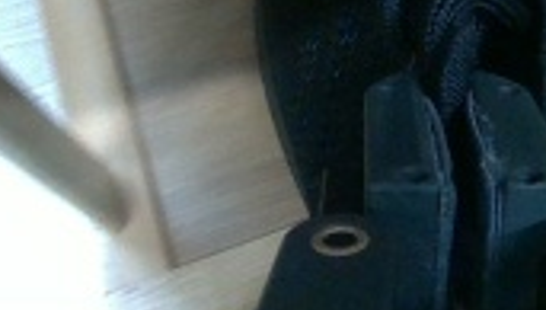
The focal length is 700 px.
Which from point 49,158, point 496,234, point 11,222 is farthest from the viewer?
point 11,222

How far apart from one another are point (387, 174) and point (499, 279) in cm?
1.8

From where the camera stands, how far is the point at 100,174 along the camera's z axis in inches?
7.84

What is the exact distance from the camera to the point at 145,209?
213mm

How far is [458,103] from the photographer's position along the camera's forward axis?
0.100 m

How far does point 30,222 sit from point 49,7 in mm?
73

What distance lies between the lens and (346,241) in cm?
7.8

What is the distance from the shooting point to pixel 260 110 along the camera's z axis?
8.81 inches

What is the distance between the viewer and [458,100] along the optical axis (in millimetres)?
100

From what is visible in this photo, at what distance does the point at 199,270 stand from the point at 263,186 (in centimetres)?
3.1

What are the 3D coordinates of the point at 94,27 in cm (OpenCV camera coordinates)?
(-5.8, -4.3, 23.9)

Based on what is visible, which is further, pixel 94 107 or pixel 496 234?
pixel 94 107

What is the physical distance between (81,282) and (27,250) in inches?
0.80

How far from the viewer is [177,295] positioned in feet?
0.662

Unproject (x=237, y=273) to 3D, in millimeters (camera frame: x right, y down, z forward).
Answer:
(-9, 33, 202)

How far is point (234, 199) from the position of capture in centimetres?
21.4

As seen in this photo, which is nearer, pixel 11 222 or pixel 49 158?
pixel 49 158

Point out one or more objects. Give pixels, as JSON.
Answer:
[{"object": "black shoe", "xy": [451, 14]}]
